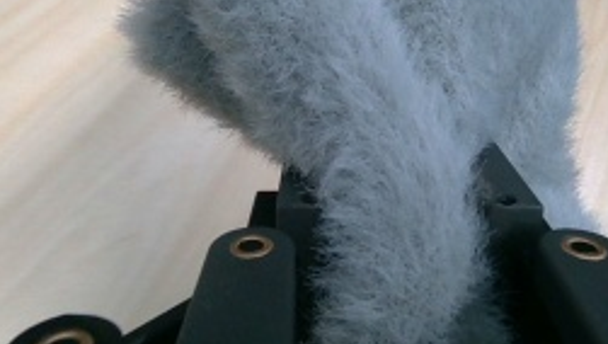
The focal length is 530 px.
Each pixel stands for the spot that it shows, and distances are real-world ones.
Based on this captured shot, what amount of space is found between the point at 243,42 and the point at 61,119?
218 millimetres

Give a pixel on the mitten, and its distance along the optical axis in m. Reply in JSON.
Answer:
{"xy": [396, 144], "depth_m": 0.080}

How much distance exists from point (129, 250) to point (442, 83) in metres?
0.195

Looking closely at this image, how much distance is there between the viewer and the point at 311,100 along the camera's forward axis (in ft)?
0.267

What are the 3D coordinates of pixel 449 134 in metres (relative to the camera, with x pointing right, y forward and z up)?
(0.024, 0.087, 0.006)

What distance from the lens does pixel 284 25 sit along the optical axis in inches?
3.12

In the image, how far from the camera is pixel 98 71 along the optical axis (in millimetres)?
283

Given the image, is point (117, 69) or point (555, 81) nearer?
point (555, 81)

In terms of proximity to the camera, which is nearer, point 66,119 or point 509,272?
point 509,272

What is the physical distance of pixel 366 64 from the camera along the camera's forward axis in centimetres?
8.0

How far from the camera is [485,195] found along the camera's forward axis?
0.085 metres

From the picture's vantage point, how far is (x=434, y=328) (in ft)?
0.261

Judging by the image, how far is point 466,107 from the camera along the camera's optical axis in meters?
0.091

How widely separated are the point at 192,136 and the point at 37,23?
0.109 metres

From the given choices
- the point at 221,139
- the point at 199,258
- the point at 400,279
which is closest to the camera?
the point at 400,279

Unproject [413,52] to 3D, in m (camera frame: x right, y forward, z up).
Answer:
(0.018, 0.086, 0.020)

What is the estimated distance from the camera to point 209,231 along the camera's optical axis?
256mm

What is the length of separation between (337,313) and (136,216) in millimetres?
192
